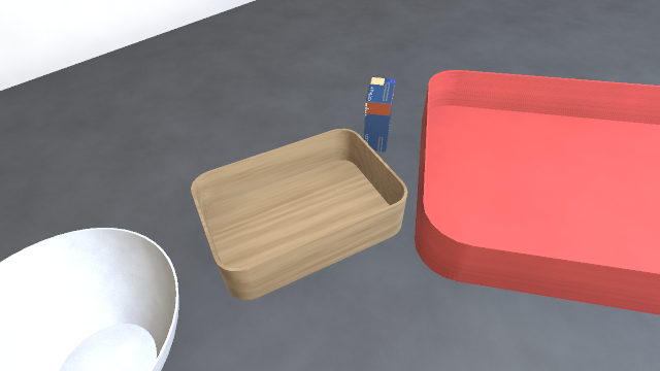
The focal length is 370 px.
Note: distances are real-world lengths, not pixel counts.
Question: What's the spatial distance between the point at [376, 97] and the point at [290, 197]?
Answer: 12.5 centimeters.

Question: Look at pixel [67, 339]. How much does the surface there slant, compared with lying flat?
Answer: 57 degrees.

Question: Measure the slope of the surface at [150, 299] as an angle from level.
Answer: 60 degrees.

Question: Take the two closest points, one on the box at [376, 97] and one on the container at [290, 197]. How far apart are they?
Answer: 2.3 centimeters.

